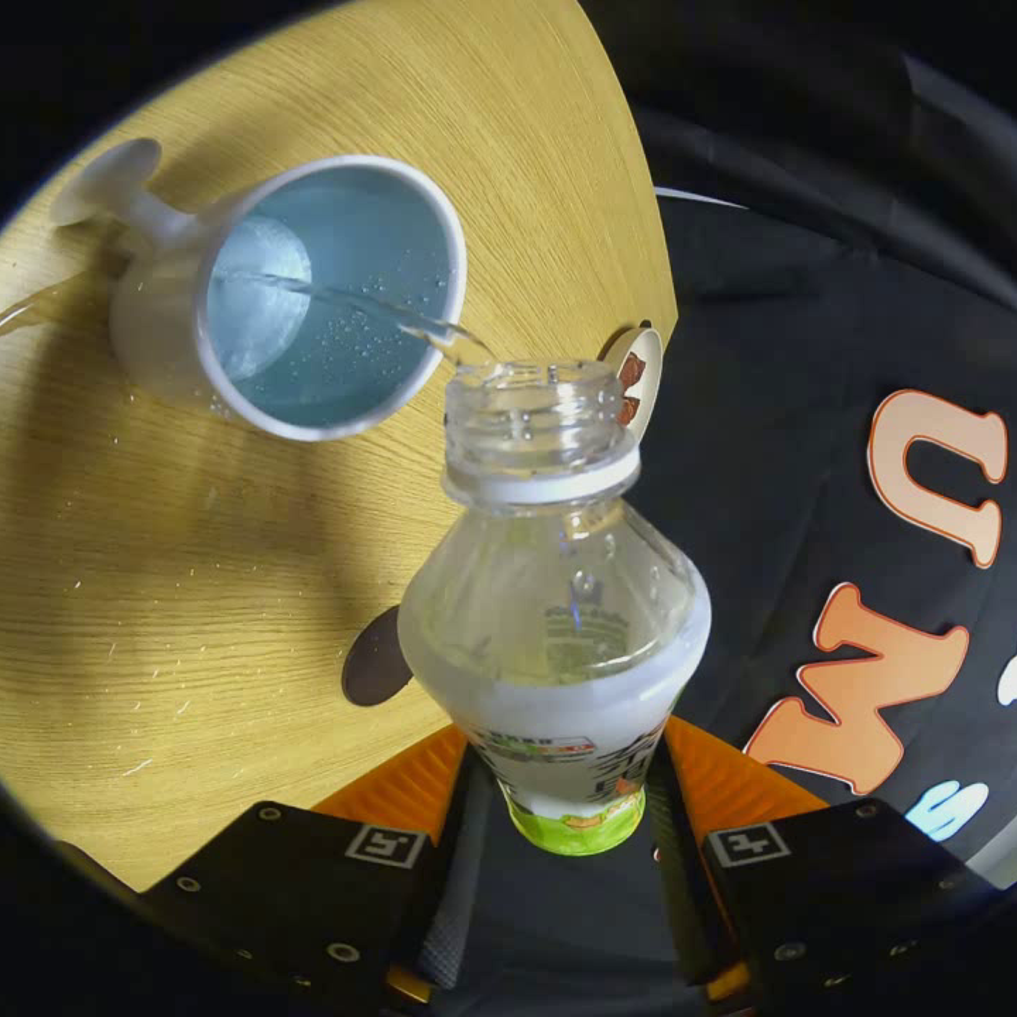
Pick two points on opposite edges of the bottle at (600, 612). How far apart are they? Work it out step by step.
Physical size ≈ 5.8 cm
Edges: (419, 573), (707, 635)
Size in pixels = sqrt((707 - 419)^2 + (635 - 573)^2) = 295 px
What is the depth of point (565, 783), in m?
0.098
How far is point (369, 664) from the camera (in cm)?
35.3
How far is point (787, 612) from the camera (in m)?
0.634
